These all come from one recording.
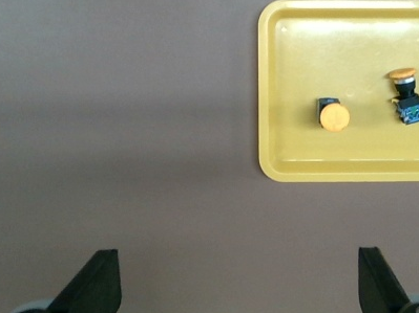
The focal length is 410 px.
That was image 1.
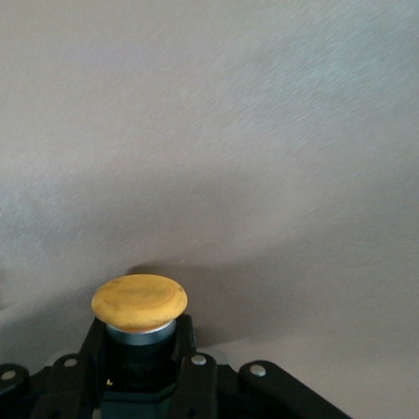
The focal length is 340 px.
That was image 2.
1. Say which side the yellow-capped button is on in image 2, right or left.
Left
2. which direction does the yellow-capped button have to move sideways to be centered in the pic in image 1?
Left
